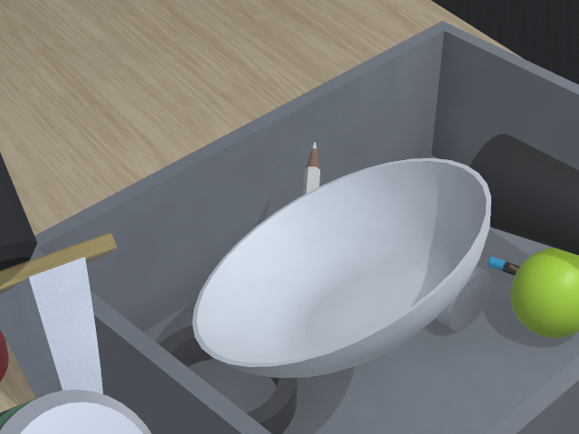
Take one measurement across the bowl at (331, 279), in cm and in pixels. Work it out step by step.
Real size ~ 18.2 cm
Edges: (203, 349), (490, 195)
Apparent size = sqrt((490 - 203)**2 + (349 - 195)**2) = 326 px
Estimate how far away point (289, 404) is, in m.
0.779
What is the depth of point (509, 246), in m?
0.933
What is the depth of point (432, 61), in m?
0.961
